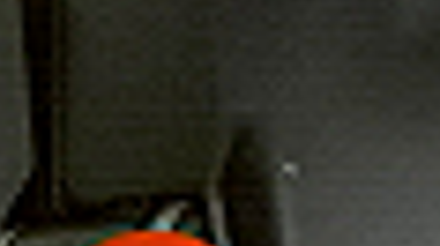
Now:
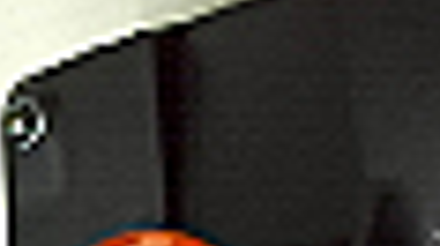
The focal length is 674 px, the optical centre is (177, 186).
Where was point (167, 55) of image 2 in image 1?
[34, 5]
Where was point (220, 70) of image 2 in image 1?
[88, 16]
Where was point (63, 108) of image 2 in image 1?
out of view
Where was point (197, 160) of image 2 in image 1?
[68, 107]
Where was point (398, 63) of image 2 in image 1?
[250, 0]
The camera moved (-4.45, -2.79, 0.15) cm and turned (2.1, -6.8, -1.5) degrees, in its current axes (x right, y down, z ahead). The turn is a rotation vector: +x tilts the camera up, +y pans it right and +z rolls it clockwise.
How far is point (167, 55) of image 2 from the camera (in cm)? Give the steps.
Match in image 1: (34, 5)
Lens distortion: small
Corrected for the turn = (34, 5) rotated by (-2.1, 6.8, 1.5) degrees = (121, 32)
Shift in x = 121 - 167 = -46 px
Pixels from centre = 121 - 177 = -56 px
Depth = (focal length · move right - pixels from centre · move ahead) / shift = (674 · (-4.45) - (-56) · 0.15) / (-46) = (-2999.3 - (-8.4)) / (-46) = -2990.9 / (-46) = 65.0 cm
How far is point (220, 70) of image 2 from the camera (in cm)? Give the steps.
Match in image 1: (88, 16)
Lens distortion: small
Corrected for the turn = (88, 16) rotated by (-2.1, 6.8, 1.5) degrees = (173, 42)
Shift in x = 173 - 220 = -47 px
Pixels from centre = 173 - 177 = -4 px
Depth = (focal length · move right - pixels from centre · move ahead) / shift = (674 · (-4.45) - (-4) · 0.15) / (-47) = (-2999.3 - (-0.6)) / (-47) = -2998.7 / (-47) = 63.8 cm
